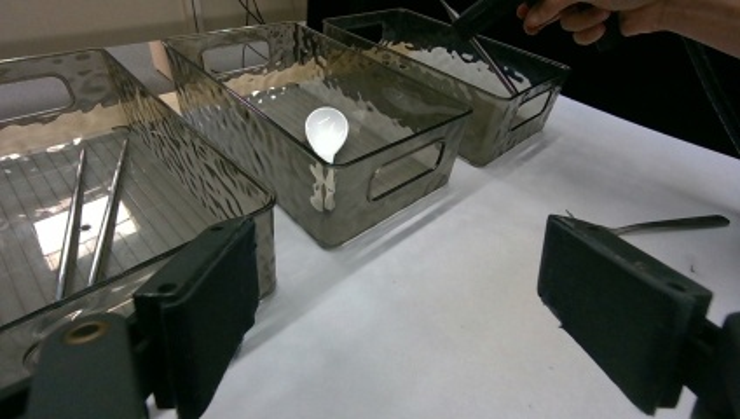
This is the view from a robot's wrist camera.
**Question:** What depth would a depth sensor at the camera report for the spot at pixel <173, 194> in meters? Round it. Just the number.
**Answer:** 0.30

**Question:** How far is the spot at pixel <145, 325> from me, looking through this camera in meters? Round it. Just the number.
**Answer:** 0.06

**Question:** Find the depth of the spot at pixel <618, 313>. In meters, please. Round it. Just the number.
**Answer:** 0.07

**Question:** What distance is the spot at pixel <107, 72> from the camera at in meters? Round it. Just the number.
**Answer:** 0.33

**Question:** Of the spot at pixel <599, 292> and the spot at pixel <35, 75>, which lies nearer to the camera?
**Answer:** spot at pixel <599, 292>

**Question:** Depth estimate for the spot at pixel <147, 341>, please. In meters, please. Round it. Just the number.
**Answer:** 0.06

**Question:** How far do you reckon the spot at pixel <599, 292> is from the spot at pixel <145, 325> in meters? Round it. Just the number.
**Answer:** 0.09

